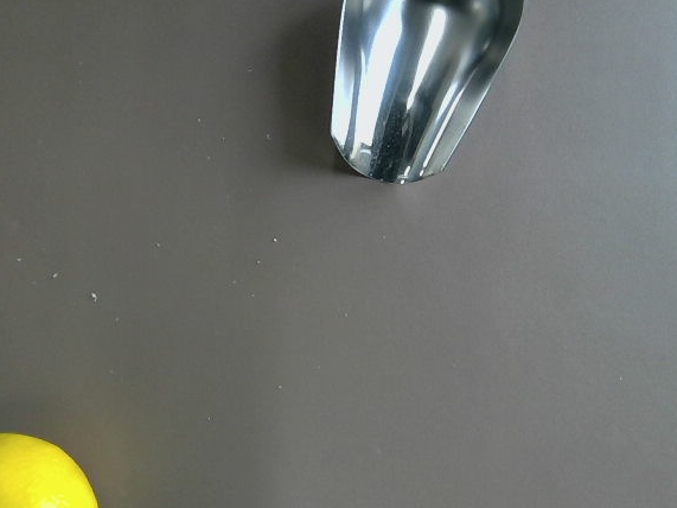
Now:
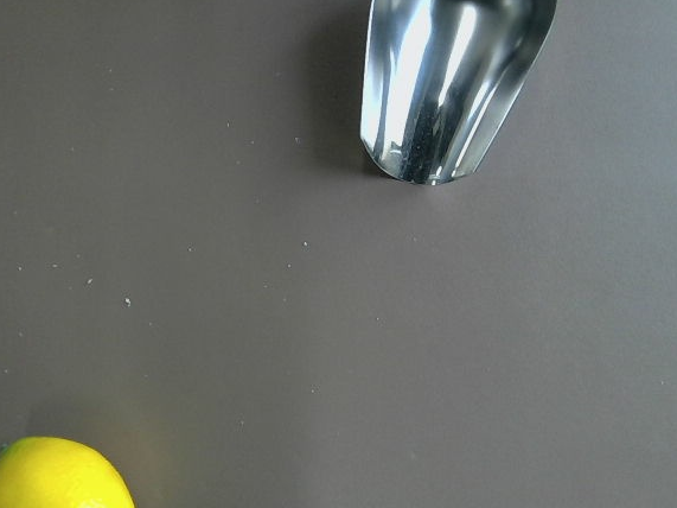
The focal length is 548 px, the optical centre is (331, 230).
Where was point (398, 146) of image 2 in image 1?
[368, 146]
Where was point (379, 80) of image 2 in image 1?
[351, 79]
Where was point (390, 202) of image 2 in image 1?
[360, 200]
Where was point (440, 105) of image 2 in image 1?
[409, 105]
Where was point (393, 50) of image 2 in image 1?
[364, 50]
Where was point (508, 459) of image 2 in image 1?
[471, 454]
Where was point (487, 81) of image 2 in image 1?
[456, 83]
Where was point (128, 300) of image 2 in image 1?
[95, 295]
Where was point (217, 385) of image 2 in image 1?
[184, 381]
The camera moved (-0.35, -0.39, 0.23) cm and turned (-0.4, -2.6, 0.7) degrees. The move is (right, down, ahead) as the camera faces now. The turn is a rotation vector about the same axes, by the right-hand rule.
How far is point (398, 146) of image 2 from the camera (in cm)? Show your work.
In image 1: (368, 146)
Lens distortion: small
Corrected for the turn = (368, 146) rotated by (0.4, 2.6, -0.7) degrees = (392, 141)
Parallax in x = 392 − 398 = -6 px, too small to triangulate
Estimated depth ≈ 32.3 cm
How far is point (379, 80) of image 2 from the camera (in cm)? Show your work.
In image 1: (351, 79)
Lens distortion: small
Corrected for the turn = (351, 79) rotated by (0.4, 2.6, -0.7) degrees = (374, 74)
Parallax in y = 74 − 80 = -6 px, too small to triangulate
Estimated depth ≈ 31.5 cm
